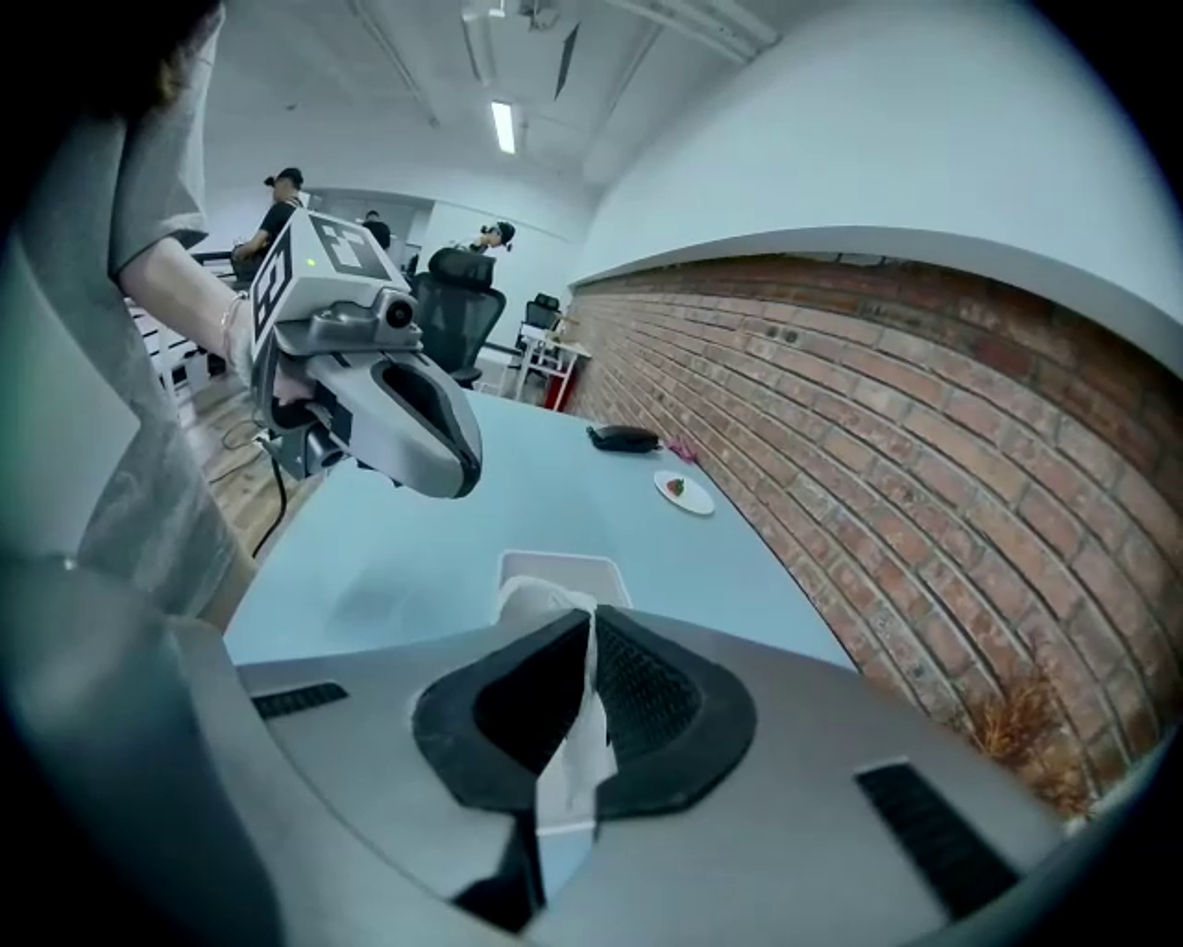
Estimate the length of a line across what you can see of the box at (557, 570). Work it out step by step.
True span ≈ 12.0 cm
Opposite edges: (501, 560), (621, 583)
Apparent span = √((621 − 501)² + (583 − 560)²) = 122 px
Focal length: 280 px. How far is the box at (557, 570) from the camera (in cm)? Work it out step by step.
Depth = focal length × true span ÷ apparent span = 280 × 12.0 ÷ 122 = 27.5 cm
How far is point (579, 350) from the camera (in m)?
2.218
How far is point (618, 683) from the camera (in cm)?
8.3
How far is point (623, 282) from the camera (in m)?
1.870
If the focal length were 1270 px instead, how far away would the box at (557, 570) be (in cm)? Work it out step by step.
Depth = focal length × true span ÷ apparent span = 1270 × 12.0 ÷ 122 = 124.9 cm
